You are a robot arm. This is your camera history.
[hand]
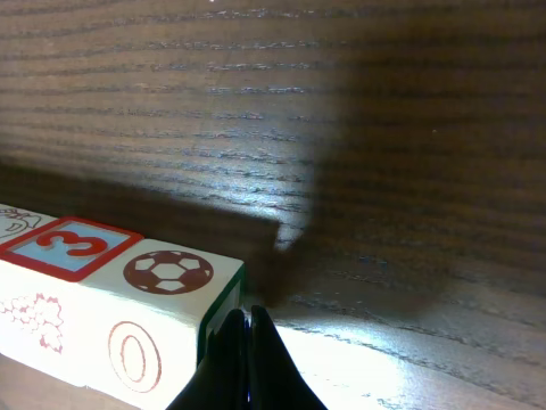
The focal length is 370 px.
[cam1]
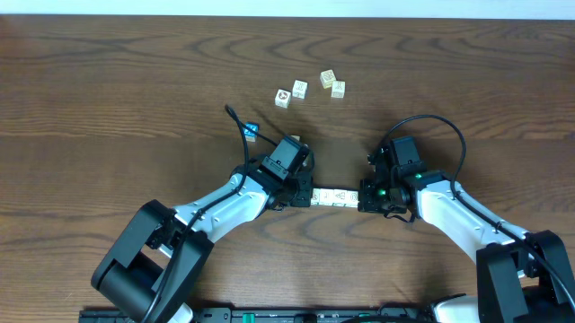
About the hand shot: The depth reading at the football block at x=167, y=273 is 88 mm.
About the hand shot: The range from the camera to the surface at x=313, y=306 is 97 mm.
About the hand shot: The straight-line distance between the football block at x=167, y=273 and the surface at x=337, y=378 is 54 mm.
